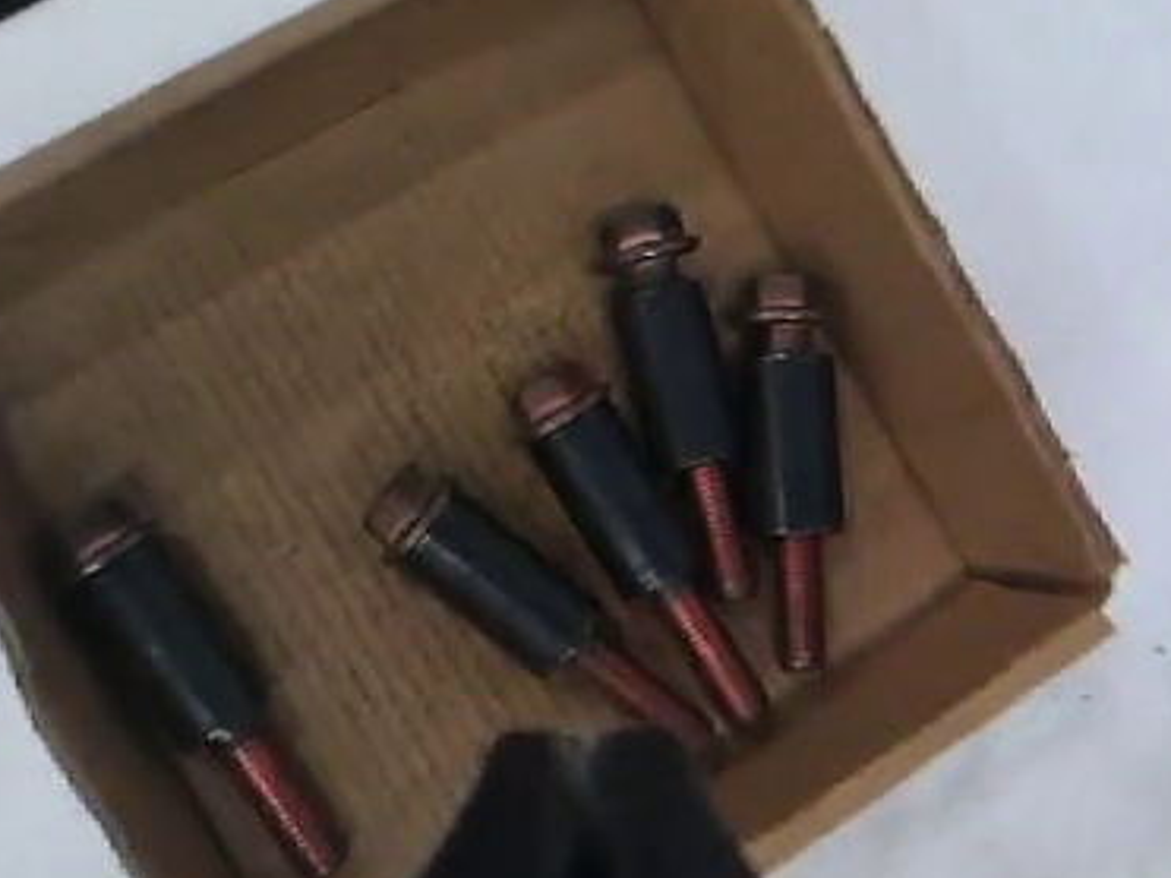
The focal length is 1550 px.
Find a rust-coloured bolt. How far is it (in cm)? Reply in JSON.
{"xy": [588, 453], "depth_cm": 28.6}
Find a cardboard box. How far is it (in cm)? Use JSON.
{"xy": [273, 285], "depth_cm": 29.2}
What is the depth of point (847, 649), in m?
0.306
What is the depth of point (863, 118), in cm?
27.6
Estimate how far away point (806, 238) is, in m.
0.299
